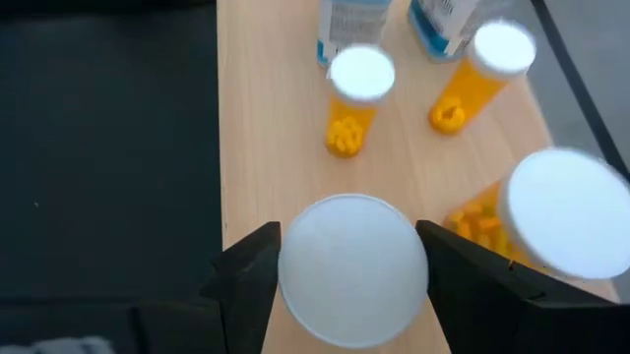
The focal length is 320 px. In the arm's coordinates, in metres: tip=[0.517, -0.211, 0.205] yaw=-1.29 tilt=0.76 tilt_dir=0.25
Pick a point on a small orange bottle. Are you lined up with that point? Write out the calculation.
Small orange bottle: at (497, 60)
Spot straight below the gripper: (347, 232)
Gap right in the picture ≈ 0.066 m
Gap up in the picture ≈ 0.073 m
Picture right, in the arm's axes = (cos(yaw), sin(yaw)) = (cos(-1.29), sin(-1.29)) = (0.277, -0.961)
Picture up, in the arm's axes = (-sin(yaw), cos(yaw)) = (0.961, 0.277)
Move = gap right × picture right + gap up × picture up = 0.066 × (0.277, -0.961) + 0.073 × (0.961, 0.277) = (0.088, -0.043) m
Goal = tip + move = (0.517, -0.211) + (0.088, -0.043) = (0.605, -0.254) m
Distance to move = √(0.088² + (-0.043)²) = 0.098 m
Lined up (within 0.02 m)? 0.098 ≥ 0.02, so no
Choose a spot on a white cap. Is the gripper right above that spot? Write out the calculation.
White cap: at (565, 192)
Spot straight below the gripper: (347, 232)
Gap right in the picture ≈ 0.075 m
Gap up in the picture ≈ 0.013 m
Picture right, in the arm's axes = (cos(yaw), sin(yaw)) = (cos(-1.29), sin(-1.29)) = (0.277, -0.961)
Picture up, in the arm's axes = (-sin(yaw), cos(yaw)) = (0.961, 0.277)
Move = gap right × picture right + gap up × picture up = 0.075 × (0.277, -0.961) + 0.013 × (0.961, 0.277) = (0.033, -0.068) m
Goal = tip + move = (0.517, -0.211) + (0.033, -0.068) = (0.550, -0.279) m
Distance to move = √(0.033² + (-0.068)²) = 0.076 m
Lined up (within 0.02 m)? 0.076 ≥ 0.02, so no
